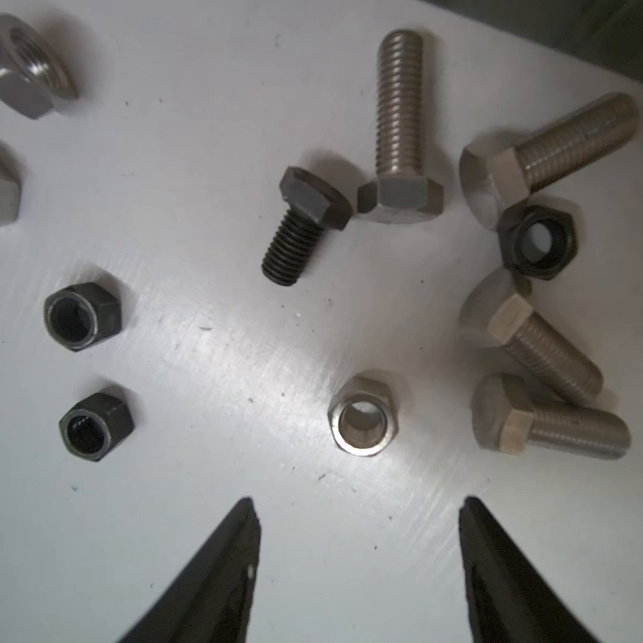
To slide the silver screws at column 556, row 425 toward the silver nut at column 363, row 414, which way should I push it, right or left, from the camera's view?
Left.
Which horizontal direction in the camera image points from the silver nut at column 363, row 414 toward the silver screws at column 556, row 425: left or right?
Right.
